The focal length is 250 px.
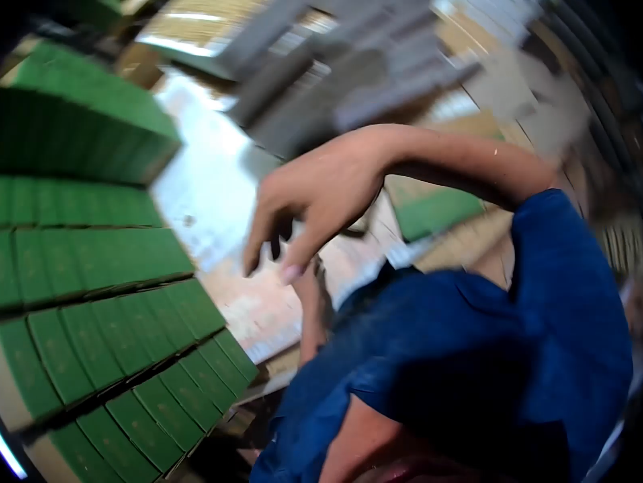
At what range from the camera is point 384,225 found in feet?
2.211

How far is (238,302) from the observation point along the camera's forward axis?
756 millimetres

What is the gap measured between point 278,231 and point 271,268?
0.553 m

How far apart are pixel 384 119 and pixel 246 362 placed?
87.9cm

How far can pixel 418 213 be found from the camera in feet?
2.070

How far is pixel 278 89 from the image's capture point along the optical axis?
13.12 inches

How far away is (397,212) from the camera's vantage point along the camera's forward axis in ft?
2.078

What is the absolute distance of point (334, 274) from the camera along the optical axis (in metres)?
0.703

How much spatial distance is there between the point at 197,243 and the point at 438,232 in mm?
775

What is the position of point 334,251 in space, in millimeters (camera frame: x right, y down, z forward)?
(38, 28, 702)

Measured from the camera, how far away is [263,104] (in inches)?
13.59

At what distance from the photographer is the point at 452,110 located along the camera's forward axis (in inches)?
24.08

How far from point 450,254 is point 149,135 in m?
1.074

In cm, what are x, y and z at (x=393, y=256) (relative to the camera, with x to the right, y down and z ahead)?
(20.4, 4.1, 67.3)

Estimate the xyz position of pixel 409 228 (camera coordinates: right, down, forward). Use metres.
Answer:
(0.238, -0.034, 0.635)

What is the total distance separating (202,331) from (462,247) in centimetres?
82.8

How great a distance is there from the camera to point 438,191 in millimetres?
631
